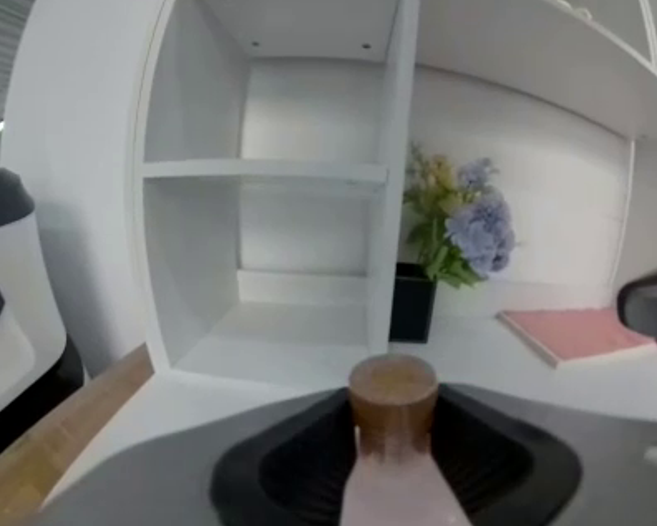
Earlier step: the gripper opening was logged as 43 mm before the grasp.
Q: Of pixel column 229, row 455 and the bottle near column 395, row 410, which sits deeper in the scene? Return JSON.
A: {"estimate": "bottle near column 395, row 410"}
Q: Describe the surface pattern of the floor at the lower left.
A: It has a brown wood-plank look.
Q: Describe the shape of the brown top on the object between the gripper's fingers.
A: It is a short cylinder with a flat, round top.
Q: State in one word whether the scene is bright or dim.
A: Bright
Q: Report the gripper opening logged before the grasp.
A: 43 mm
